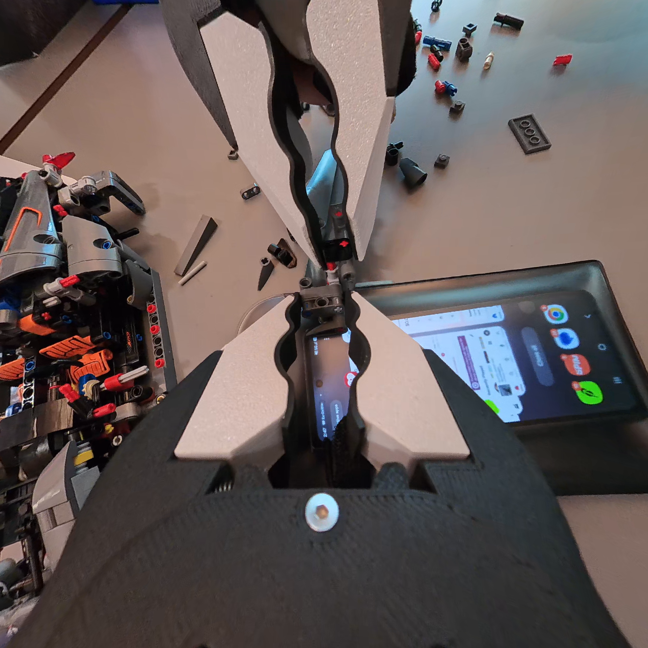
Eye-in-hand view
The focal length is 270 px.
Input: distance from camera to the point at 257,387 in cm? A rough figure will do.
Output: 8 centimetres
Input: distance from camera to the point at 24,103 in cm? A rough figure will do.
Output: 30 centimetres
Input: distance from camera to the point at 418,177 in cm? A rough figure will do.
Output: 19 centimetres
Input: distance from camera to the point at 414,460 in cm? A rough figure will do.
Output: 6 centimetres
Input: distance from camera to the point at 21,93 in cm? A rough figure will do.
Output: 31 centimetres
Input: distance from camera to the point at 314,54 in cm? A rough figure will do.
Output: 10 centimetres
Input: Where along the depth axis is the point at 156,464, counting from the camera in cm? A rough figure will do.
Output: 6 centimetres
